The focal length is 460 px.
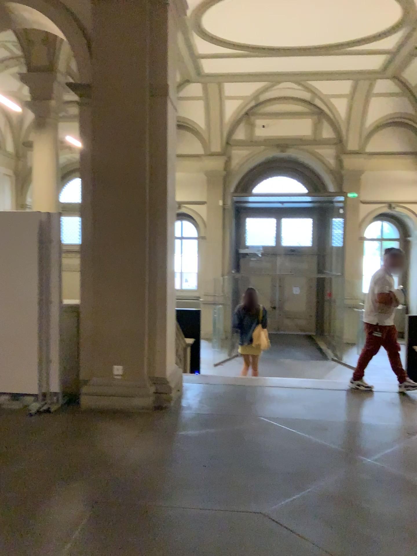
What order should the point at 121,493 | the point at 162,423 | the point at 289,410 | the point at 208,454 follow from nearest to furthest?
the point at 121,493 → the point at 208,454 → the point at 162,423 → the point at 289,410

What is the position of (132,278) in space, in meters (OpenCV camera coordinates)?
(-0.76, 0.02, 4.58)

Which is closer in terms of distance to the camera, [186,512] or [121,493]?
[186,512]

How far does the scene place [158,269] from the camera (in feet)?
15.4

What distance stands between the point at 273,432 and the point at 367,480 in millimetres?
967

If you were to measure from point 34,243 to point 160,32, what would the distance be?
243cm

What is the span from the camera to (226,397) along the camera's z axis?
4.88 m

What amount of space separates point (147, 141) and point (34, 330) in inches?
85.6

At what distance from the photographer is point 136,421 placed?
13.8ft

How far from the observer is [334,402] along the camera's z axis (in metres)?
4.76

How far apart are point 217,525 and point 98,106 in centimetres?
378

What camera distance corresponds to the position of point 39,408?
14.5 feet

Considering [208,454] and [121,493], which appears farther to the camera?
[208,454]

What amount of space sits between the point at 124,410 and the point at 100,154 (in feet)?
8.20

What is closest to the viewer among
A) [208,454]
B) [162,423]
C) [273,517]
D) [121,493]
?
[273,517]

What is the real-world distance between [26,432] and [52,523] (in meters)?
1.48

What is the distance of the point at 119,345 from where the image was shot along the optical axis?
461cm

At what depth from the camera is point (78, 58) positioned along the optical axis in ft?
15.0

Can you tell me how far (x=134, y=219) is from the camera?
454 cm

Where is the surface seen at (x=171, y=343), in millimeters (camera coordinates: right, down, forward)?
(-400, 707, 4906)

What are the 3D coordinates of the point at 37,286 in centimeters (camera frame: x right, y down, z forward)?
(-170, 10, 456)

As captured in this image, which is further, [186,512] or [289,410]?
[289,410]

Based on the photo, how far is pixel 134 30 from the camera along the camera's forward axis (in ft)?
14.8
